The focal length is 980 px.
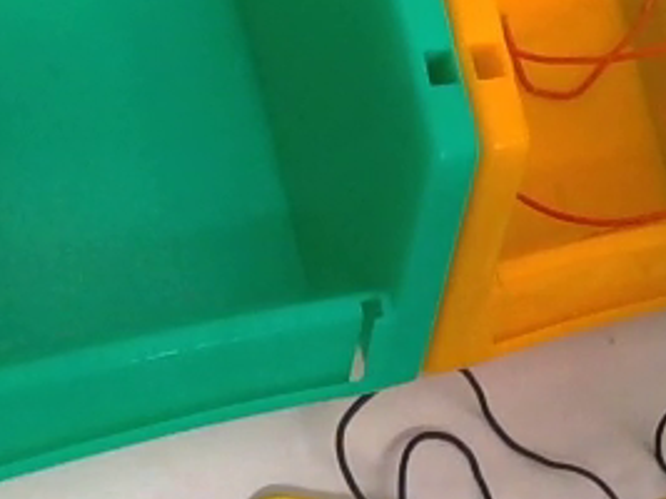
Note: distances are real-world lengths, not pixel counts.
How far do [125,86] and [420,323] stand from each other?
93 mm

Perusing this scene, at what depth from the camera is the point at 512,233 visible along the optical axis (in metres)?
0.27

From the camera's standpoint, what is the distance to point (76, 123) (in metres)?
0.23

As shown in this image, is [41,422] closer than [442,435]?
Yes

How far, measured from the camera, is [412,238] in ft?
0.62

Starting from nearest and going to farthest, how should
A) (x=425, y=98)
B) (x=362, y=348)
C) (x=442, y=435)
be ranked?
(x=425, y=98), (x=362, y=348), (x=442, y=435)

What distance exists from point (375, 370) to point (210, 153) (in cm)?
7.0

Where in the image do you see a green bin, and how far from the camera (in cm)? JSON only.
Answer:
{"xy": [36, 48], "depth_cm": 23.1}

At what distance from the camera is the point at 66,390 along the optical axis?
0.592 feet

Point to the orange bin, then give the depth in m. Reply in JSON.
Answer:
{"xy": [634, 260], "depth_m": 0.234}

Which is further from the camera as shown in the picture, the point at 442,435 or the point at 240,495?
the point at 442,435

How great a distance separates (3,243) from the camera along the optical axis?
0.22 metres

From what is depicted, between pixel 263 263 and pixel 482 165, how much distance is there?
7.5 centimetres

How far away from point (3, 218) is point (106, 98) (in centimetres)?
3.8

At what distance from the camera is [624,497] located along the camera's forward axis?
27.3 centimetres

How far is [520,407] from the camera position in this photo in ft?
0.87

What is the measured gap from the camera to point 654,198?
289mm

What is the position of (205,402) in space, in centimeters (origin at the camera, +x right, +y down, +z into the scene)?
(-2.6, 3.1, 20.0)

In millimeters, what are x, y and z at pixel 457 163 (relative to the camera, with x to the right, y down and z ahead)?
(23, -16, 181)
